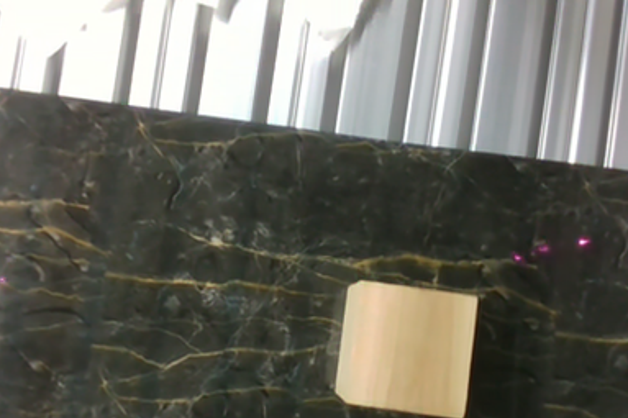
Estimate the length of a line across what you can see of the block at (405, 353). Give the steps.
Real size ≈ 6.1 cm
Opposite edges: (398, 410), (414, 287)
Apparent size = sqrt((414 - 398)^2 + (410 - 287)^2) = 124 px
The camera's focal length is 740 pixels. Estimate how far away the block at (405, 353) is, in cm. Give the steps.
Distance from the camera = focal length * real size / apparent size = 740 * 6.1 / 124 = 36.4 cm
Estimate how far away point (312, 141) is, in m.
0.43
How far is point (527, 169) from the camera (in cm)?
42.8
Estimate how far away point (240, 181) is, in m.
0.42
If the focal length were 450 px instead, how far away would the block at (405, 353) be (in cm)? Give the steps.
Distance from the camera = focal length * real size / apparent size = 450 * 6.1 / 124 = 22.1 cm
